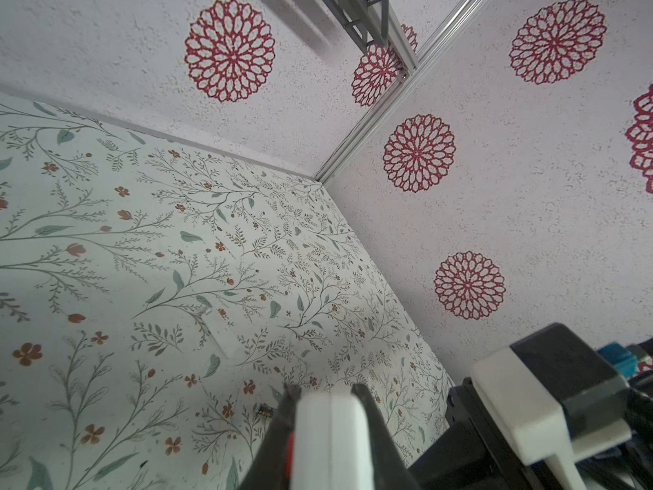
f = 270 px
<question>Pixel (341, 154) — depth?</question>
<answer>896mm</answer>
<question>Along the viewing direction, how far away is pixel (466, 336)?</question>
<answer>745mm</answer>
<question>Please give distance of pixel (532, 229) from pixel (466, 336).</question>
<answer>307mm</answer>
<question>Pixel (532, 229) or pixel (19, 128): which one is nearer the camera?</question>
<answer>pixel (19, 128)</answer>
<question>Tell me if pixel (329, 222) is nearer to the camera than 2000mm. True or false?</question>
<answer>true</answer>
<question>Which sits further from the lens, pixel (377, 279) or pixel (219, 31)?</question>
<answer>pixel (377, 279)</answer>
